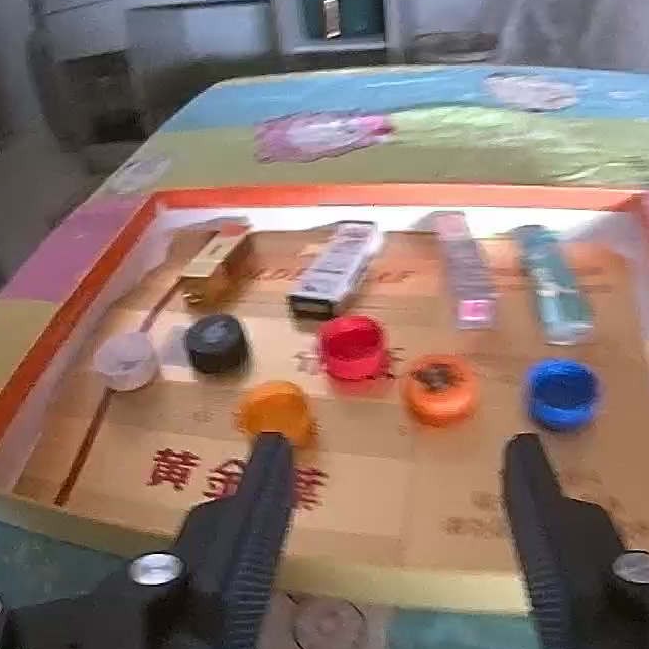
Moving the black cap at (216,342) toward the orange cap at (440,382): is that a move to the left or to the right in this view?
right
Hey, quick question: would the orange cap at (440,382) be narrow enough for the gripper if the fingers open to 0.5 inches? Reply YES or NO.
NO
